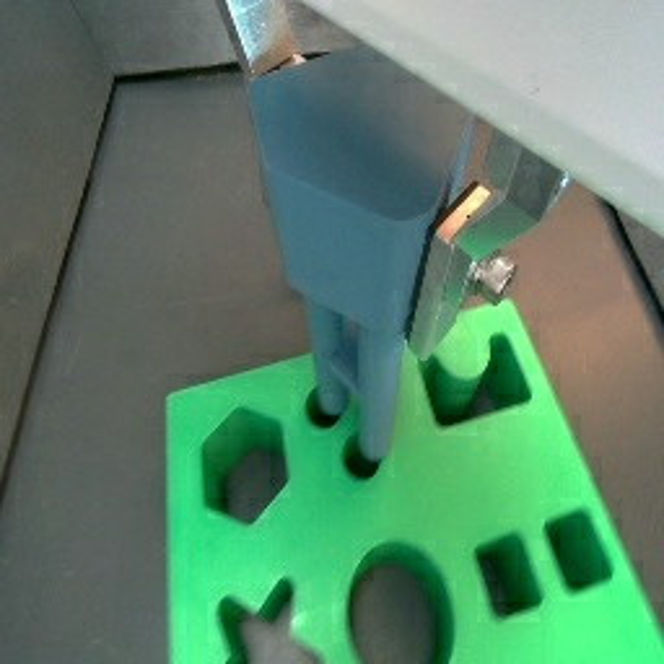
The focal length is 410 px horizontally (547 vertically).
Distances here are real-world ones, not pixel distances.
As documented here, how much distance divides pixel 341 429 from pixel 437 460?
0.056 meters

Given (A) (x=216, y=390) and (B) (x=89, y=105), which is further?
(B) (x=89, y=105)

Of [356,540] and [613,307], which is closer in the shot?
[356,540]

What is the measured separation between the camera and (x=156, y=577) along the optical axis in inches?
9.96

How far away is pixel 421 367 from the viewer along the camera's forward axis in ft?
0.864

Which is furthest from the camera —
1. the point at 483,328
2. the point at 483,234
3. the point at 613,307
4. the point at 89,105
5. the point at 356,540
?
the point at 89,105

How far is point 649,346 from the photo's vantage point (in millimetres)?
309

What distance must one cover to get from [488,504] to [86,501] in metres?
0.257

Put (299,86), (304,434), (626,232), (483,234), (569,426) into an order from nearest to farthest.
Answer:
1. (483,234)
2. (299,86)
3. (304,434)
4. (569,426)
5. (626,232)

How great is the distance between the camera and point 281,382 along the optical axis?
251 mm

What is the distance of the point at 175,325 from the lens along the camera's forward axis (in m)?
0.330

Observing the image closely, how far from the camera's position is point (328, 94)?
0.131 meters

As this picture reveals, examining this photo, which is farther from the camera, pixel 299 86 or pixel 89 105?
pixel 89 105

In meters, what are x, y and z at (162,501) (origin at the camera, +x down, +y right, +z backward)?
(0.084, -0.109, -0.272)

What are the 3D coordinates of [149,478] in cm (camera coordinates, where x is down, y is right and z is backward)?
(7.5, -12.1, -27.9)

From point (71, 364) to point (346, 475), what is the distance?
0.769ft

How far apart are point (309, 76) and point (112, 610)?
0.254 meters

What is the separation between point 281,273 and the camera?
0.349 metres

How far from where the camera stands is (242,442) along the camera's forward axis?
0.268m

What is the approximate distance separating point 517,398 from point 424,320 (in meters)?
0.151

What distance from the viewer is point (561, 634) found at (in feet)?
0.629

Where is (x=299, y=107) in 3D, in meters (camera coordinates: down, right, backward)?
(-0.054, -0.008, -0.128)

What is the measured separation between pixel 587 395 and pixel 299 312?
221 millimetres
